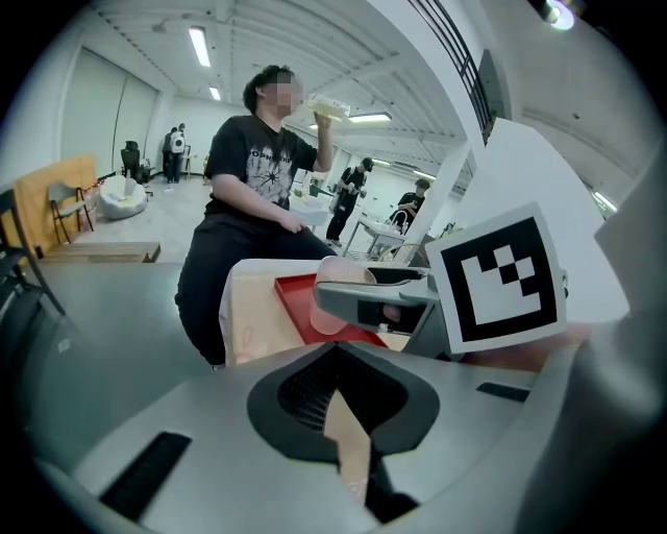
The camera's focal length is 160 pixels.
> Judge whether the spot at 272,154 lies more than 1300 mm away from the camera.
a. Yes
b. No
b
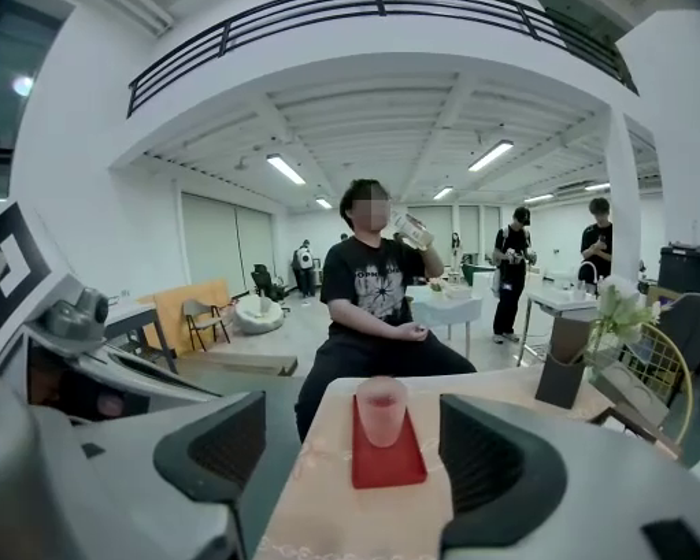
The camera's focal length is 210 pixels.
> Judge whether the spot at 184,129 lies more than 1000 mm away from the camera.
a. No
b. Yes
b
